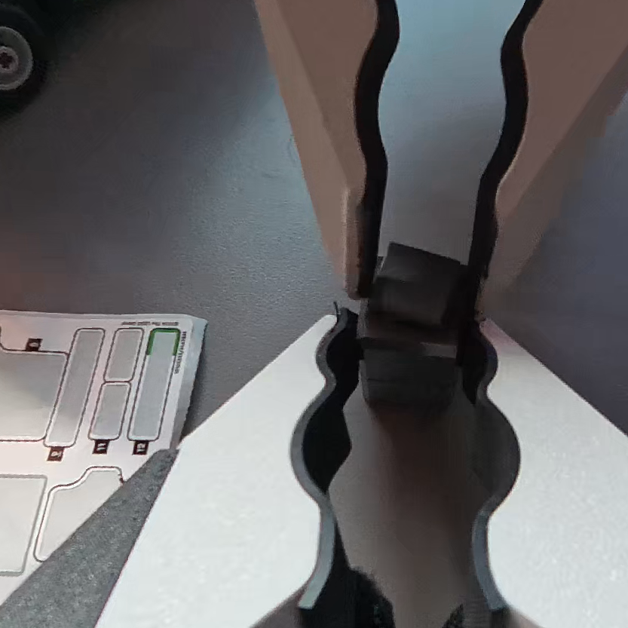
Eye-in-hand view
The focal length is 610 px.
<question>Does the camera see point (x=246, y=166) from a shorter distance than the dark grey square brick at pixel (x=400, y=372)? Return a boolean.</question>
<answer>false</answer>
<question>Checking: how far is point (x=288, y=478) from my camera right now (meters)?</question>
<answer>0.089 m</answer>
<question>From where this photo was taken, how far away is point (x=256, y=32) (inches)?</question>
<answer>9.0 in</answer>
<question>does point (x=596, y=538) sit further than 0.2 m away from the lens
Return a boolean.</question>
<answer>false</answer>
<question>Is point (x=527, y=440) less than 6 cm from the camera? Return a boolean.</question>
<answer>false</answer>
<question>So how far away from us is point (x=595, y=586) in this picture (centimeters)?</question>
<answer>6.5 cm</answer>
